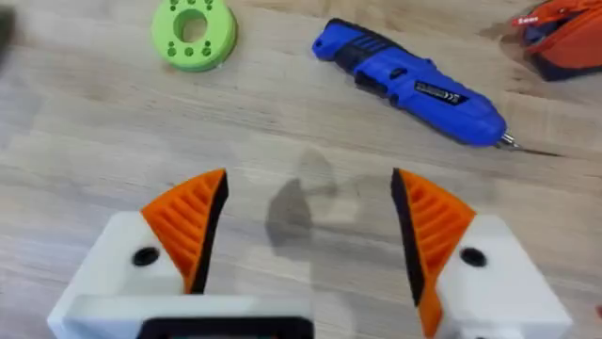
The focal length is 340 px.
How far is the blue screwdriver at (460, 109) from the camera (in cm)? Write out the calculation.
Real size ≈ 25.9 cm
Edges: (321, 33), (543, 155)
Size in the image = √((543 − 321)² + (155 − 33)²) = 253 px
Distance from the camera = focal length × real size ÷ size in the image = 340 × 25.9 ÷ 253 = 34.8 cm
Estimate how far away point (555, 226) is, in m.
0.348
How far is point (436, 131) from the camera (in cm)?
36.2
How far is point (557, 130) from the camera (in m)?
0.354
